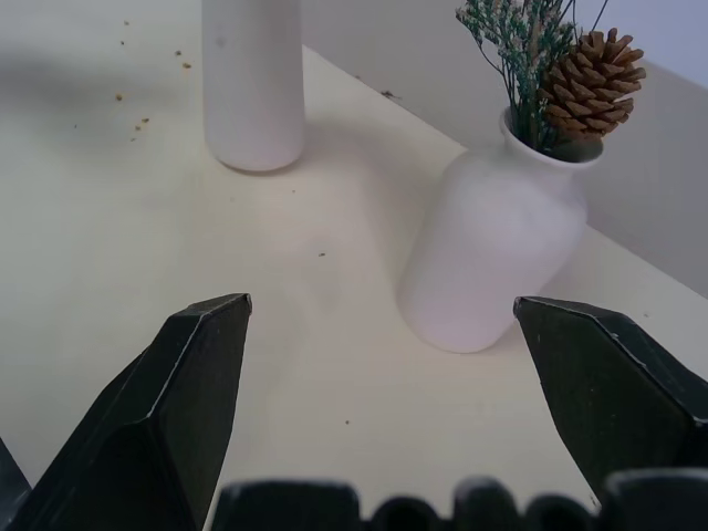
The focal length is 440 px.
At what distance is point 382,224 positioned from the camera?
13.44 inches

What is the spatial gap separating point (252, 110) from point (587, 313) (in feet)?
0.904

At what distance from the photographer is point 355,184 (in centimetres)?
36.5

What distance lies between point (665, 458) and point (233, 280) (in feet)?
0.830

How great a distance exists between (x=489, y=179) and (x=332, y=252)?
0.140 meters

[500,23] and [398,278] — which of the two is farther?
[398,278]

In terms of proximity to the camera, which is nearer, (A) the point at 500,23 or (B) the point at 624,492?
(B) the point at 624,492

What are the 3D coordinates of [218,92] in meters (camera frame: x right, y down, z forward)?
(-0.088, -0.118, 0.298)

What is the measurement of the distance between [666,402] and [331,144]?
0.360m

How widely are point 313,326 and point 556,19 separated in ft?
0.650

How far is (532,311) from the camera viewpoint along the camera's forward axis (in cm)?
9.6

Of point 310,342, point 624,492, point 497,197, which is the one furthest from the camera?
point 310,342

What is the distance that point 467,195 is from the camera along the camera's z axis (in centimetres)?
20.8

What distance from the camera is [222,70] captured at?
28.4 centimetres

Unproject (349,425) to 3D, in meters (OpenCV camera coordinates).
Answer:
(0.001, 0.088, 0.239)

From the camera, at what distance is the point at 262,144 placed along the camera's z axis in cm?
32.5

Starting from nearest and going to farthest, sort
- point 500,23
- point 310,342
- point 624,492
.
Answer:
point 624,492
point 500,23
point 310,342

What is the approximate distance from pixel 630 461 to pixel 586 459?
1.1cm

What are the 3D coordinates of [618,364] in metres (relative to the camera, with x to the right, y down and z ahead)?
(0.043, 0.016, 0.069)

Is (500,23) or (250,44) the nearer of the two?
(500,23)

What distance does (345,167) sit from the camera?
376 millimetres

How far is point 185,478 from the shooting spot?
2.57 inches

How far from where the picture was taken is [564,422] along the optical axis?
8.4 cm
